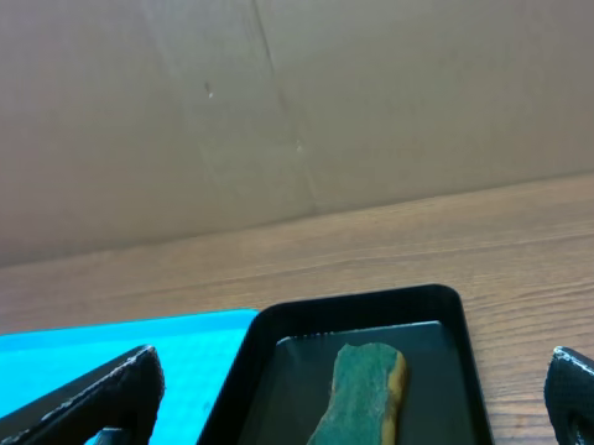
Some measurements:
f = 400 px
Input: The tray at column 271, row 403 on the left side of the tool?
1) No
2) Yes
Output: 2)
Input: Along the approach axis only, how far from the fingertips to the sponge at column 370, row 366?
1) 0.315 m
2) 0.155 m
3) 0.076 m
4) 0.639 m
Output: 2)
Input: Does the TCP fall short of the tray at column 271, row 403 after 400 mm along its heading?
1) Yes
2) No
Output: 2)
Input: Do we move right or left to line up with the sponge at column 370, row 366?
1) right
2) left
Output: 1)
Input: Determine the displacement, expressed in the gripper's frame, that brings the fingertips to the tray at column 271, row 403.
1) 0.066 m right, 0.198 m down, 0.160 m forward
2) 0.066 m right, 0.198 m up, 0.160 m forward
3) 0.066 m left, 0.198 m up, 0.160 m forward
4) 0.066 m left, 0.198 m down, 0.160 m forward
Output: 4)
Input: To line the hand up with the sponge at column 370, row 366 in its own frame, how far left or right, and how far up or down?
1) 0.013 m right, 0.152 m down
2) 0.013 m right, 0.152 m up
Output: 1)
